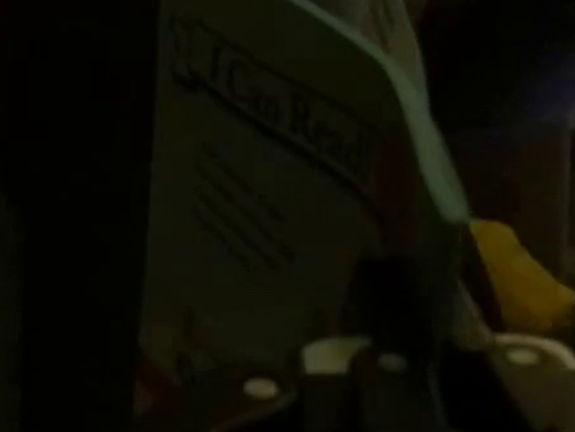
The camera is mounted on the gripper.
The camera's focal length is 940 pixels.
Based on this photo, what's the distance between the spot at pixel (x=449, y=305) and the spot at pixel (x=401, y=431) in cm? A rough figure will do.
roughly 4 cm
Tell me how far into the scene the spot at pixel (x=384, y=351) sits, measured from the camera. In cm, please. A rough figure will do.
roughly 13 cm
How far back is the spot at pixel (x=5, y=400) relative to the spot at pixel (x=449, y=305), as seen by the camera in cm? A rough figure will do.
roughly 32 cm
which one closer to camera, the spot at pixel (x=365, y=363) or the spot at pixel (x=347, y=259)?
the spot at pixel (x=365, y=363)
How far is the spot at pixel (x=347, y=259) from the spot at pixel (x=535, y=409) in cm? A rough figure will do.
roughly 6 cm
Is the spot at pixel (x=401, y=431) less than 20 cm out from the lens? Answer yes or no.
yes
